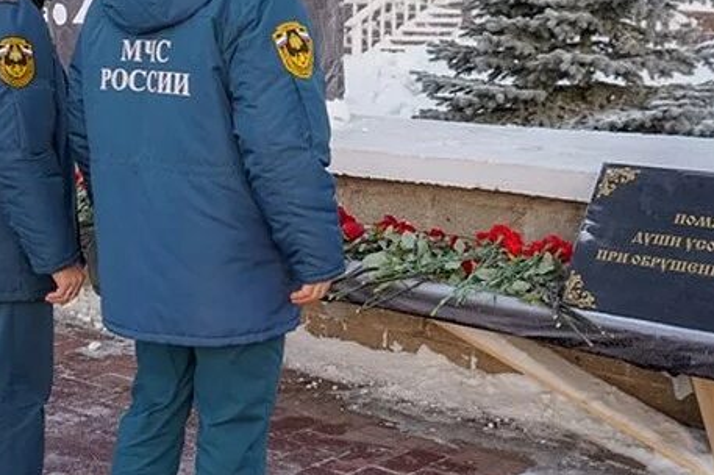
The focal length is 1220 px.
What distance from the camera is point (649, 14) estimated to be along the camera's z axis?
32.2ft

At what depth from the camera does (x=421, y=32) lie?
1695 centimetres

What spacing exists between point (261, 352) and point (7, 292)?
2.56 feet

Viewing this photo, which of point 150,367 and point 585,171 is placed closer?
point 150,367

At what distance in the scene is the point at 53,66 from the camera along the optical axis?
10.6 feet

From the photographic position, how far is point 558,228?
15.5 feet

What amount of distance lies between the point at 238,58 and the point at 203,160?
0.82 ft

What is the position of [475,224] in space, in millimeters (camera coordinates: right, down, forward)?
(469, -54, 4977)

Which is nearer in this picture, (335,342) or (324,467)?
(324,467)

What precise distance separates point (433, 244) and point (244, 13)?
205cm

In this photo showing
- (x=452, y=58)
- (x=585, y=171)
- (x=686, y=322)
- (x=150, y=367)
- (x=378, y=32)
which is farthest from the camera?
(x=378, y=32)

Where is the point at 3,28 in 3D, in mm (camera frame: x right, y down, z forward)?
(-919, -545, 3103)

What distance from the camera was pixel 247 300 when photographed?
2882mm

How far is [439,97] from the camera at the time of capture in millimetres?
10320

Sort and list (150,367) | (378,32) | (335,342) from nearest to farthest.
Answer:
(150,367) → (335,342) → (378,32)

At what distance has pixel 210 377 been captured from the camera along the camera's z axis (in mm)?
2960

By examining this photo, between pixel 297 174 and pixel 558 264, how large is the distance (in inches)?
69.8

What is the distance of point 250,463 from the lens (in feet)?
9.93

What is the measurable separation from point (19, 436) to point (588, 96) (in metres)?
7.43

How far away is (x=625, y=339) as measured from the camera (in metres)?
3.82

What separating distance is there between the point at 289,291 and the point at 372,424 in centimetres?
189

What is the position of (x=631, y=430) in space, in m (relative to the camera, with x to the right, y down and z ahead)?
(0.93, 0.66, 4.32)

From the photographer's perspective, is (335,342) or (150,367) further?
(335,342)
